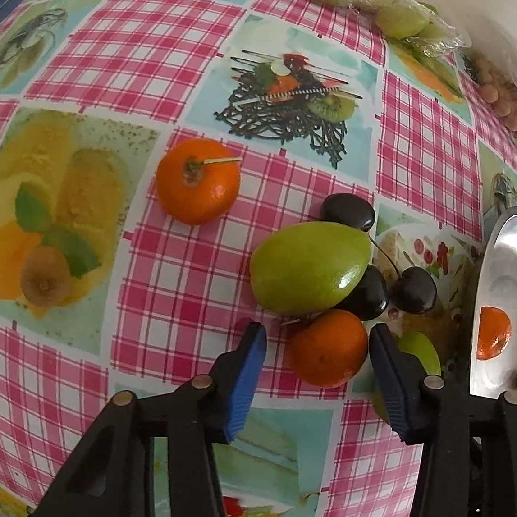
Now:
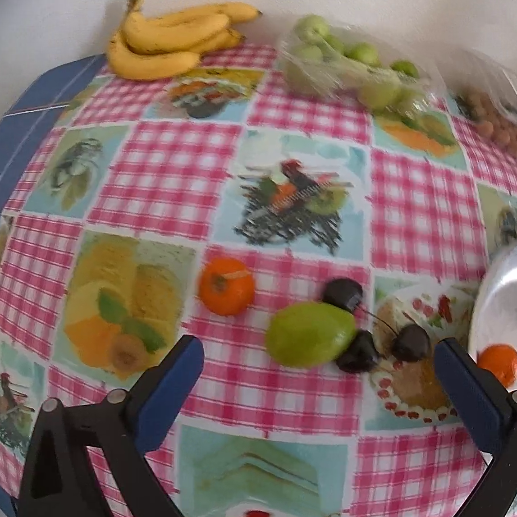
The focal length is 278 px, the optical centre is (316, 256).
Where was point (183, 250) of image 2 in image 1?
[141, 132]
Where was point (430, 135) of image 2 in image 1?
[440, 79]
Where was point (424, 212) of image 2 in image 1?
[431, 151]
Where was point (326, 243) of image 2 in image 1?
[328, 152]
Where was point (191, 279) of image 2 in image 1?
[146, 171]
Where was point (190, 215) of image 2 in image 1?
[160, 91]
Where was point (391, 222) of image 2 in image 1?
[399, 150]
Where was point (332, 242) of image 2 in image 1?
[335, 153]
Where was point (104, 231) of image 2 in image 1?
[43, 106]
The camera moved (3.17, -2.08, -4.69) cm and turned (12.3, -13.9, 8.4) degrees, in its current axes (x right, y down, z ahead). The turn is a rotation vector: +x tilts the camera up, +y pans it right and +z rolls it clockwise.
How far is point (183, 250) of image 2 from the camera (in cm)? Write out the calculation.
Match in image 1: (141, 132)
Lens distortion: too large to triangulate
Estimated depth ~ 18.6 cm
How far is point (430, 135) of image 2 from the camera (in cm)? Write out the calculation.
Match in image 1: (440, 79)
Lens distortion: too large to triangulate
Estimated depth ~ 27.7 cm
